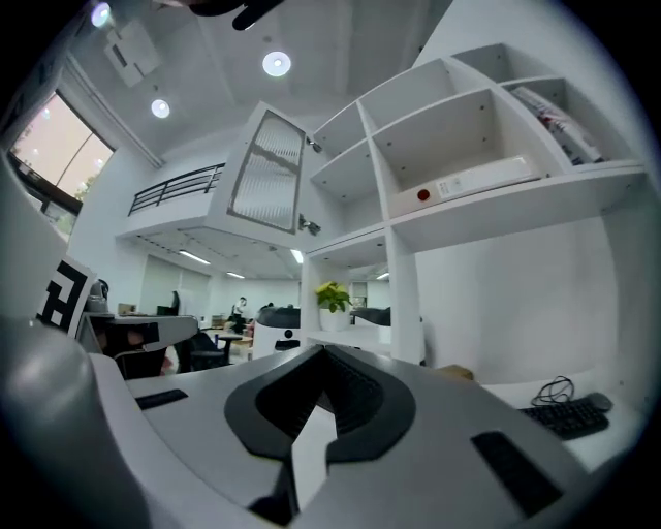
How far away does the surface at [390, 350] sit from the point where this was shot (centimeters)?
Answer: 26.9 cm
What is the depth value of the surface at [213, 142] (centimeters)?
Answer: 267.8 cm
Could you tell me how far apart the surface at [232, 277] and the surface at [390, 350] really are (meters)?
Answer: 6.392 m
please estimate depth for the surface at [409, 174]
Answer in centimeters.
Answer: 50.9 cm
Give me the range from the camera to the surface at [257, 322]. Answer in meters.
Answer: 0.976 m
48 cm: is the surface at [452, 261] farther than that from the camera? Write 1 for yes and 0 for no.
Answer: 1
